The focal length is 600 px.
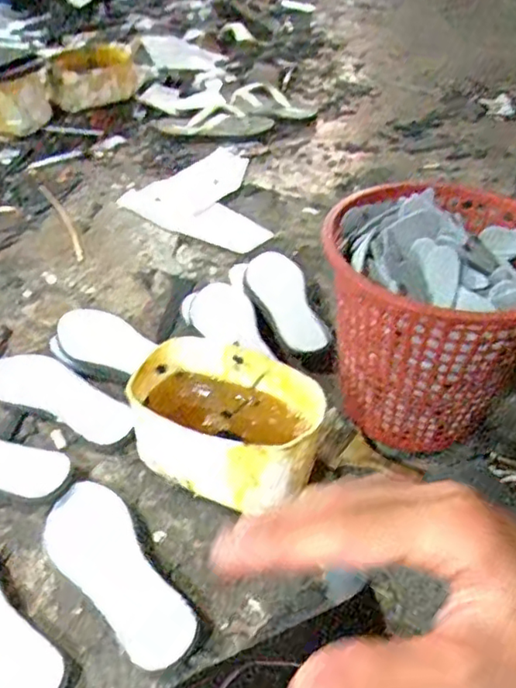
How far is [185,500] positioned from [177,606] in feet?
0.437

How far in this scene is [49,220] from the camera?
107.3cm

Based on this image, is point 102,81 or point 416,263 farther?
point 102,81

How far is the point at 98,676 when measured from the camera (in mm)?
535

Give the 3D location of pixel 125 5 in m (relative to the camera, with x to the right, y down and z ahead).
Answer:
(-0.374, -0.960, 1.762)

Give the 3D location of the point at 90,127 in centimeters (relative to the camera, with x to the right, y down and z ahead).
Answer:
(-36.4, -46.9, 133.7)

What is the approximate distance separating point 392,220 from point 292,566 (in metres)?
0.461

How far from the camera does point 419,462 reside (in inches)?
27.62

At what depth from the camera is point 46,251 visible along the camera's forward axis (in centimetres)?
101.0

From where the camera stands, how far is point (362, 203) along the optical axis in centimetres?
70.0

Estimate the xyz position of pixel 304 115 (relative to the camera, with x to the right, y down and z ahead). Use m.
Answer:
(0.106, -0.519, 1.396)

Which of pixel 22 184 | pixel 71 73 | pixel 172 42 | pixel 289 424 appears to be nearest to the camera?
pixel 289 424

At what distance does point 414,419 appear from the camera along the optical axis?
67.0 centimetres

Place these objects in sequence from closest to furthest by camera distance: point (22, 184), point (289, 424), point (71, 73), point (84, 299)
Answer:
point (289, 424) → point (84, 299) → point (22, 184) → point (71, 73)

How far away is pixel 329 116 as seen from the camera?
1.445m

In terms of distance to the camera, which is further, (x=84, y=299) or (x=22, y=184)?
(x=22, y=184)

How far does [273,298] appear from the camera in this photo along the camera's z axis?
34.63 inches

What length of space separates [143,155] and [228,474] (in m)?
0.870

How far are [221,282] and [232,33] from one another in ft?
3.251

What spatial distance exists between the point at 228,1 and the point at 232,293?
1283 millimetres

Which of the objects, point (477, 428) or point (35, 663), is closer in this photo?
point (35, 663)

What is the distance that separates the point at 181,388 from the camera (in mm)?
677

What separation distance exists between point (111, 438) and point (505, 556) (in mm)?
569
